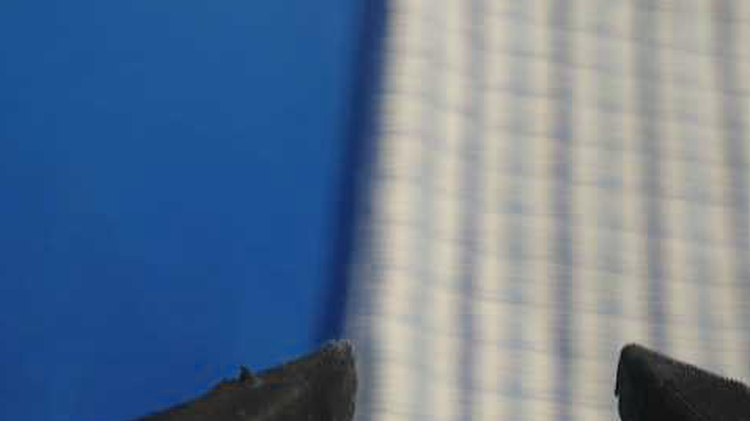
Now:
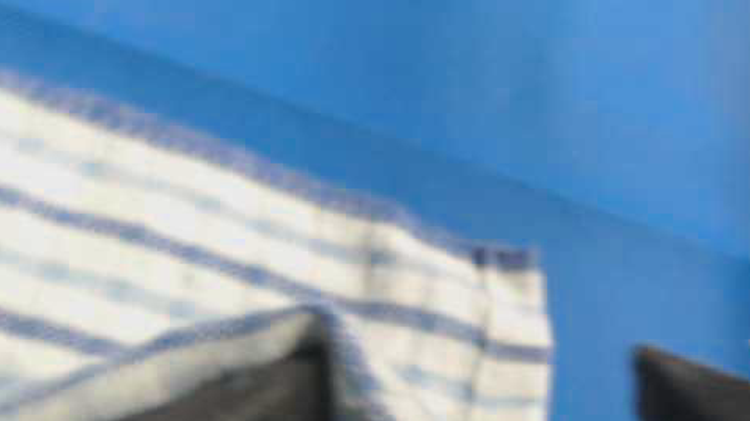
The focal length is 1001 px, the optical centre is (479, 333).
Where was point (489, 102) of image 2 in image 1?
out of view
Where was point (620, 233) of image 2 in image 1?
out of view
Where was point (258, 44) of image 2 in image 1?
out of view
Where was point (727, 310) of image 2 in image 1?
out of view
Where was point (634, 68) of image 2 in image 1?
out of view
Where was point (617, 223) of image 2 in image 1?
out of view
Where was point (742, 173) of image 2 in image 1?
out of view
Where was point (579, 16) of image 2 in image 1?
out of view
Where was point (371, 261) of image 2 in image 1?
out of view
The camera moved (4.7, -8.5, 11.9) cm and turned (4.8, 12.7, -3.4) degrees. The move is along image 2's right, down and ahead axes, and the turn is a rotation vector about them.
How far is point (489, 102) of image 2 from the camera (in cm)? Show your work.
Same point in image 1: out of view, so can't triangulate
Depth ~ 28.3 cm
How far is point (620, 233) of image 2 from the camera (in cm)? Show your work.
Same point in image 1: out of view, so can't triangulate
Depth ~ 28.4 cm
